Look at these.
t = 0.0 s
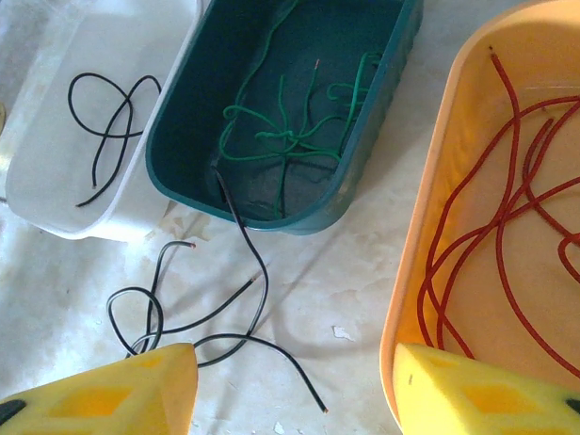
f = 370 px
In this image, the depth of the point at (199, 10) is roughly 31 cm.
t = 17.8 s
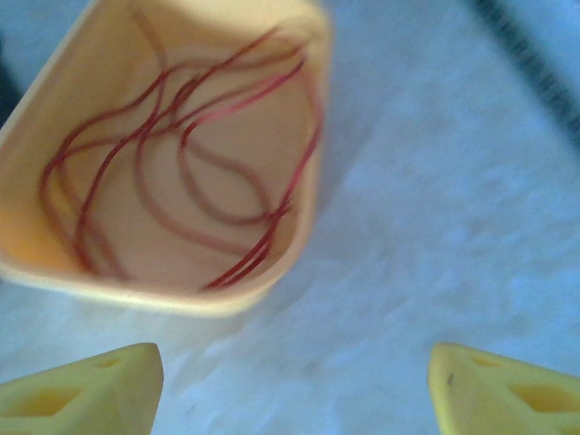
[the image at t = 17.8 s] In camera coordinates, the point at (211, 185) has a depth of 26 cm.
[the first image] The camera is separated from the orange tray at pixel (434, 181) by 19 cm.
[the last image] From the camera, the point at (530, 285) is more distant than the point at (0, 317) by 3 cm.
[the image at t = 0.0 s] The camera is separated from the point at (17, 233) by 43 cm.
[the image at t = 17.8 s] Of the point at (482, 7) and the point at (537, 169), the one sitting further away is the point at (482, 7).
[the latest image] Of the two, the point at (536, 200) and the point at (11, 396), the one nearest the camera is the point at (11, 396).
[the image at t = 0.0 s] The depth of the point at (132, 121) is 39 cm.
